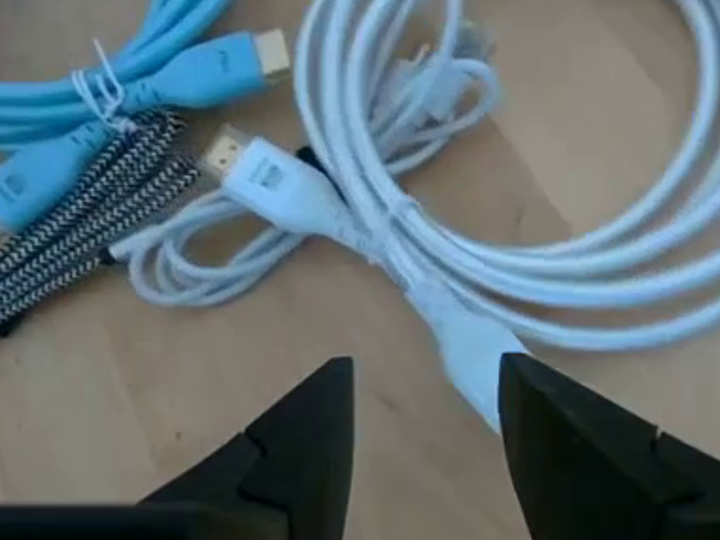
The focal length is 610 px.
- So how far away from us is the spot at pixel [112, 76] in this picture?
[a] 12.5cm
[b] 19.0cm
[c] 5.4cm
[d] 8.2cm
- [b]
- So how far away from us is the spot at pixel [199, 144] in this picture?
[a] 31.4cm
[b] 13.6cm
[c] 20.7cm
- [c]
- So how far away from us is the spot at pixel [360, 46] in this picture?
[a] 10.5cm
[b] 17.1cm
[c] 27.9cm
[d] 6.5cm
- [b]
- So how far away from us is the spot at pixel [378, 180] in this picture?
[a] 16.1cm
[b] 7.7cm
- [a]
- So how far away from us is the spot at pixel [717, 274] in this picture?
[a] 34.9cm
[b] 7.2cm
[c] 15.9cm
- [c]
